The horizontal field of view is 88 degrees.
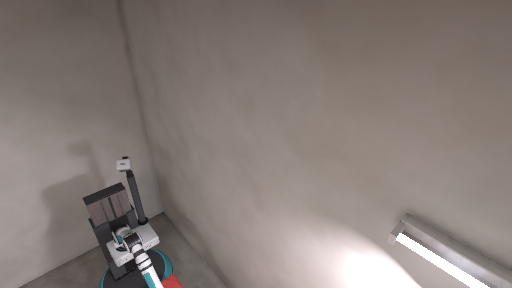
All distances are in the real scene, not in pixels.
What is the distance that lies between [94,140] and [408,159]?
7.963 ft

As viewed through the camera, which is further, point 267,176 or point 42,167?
point 42,167

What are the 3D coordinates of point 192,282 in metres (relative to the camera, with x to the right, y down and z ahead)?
(-0.601, 1.312, 2.532)

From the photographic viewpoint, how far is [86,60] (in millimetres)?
2053

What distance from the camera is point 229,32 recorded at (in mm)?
1222

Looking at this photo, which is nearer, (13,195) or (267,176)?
(267,176)

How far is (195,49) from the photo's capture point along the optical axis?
4.862 feet

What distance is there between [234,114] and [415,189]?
0.90m

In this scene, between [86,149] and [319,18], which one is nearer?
[319,18]

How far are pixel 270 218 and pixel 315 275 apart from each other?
14.46 inches

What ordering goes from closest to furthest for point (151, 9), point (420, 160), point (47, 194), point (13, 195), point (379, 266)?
1. point (420, 160)
2. point (379, 266)
3. point (151, 9)
4. point (13, 195)
5. point (47, 194)

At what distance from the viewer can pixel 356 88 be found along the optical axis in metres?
0.86

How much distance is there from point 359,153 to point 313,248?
2.031 ft

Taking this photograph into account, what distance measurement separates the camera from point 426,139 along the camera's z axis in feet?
2.48

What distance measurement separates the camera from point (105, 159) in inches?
97.90

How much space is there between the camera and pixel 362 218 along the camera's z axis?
1.03 meters

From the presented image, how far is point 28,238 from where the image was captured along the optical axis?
231.4cm

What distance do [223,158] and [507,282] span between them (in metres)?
1.33

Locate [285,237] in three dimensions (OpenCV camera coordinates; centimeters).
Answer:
(16.2, 51.3, 146.8)

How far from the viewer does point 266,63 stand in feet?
3.67

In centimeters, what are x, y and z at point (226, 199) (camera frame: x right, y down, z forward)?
(-20.4, 38.4, 185.0)

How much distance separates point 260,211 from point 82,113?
170.2 centimetres

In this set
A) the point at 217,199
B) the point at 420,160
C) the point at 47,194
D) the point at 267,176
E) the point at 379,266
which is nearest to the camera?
the point at 420,160
